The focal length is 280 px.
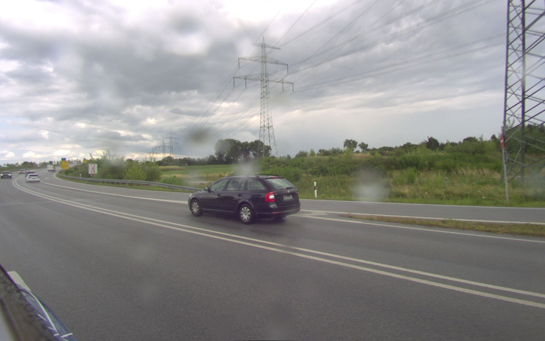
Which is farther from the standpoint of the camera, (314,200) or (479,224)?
(479,224)

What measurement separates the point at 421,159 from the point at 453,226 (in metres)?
41.7

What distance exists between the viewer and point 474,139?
56.8 metres

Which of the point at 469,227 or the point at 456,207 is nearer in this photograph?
the point at 469,227

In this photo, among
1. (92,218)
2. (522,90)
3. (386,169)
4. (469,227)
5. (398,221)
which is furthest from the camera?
(386,169)

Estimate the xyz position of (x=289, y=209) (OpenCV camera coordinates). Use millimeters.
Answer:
(583, 1042, 7642)

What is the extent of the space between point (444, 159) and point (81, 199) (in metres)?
47.2

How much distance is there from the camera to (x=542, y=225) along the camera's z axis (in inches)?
297

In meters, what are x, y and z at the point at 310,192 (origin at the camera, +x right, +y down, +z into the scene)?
(1.05, 0.56, 7.14)

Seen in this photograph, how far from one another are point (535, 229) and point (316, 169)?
131 ft

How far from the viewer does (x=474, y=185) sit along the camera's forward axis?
803 inches

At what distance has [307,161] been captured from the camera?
53462 mm

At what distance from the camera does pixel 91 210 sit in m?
12.5

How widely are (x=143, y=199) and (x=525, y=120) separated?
25.7m

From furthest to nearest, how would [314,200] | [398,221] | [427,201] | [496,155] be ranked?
[496,155]
[427,201]
[398,221]
[314,200]

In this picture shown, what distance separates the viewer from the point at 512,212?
414 inches

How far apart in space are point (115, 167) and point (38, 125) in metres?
49.5

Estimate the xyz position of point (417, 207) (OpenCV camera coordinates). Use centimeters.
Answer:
(666, 164, 1260)

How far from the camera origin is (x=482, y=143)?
2190 inches

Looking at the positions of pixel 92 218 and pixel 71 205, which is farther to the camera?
pixel 71 205

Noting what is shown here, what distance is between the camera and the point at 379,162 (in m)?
44.6

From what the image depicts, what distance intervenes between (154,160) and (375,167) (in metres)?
36.9

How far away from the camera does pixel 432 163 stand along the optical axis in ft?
143
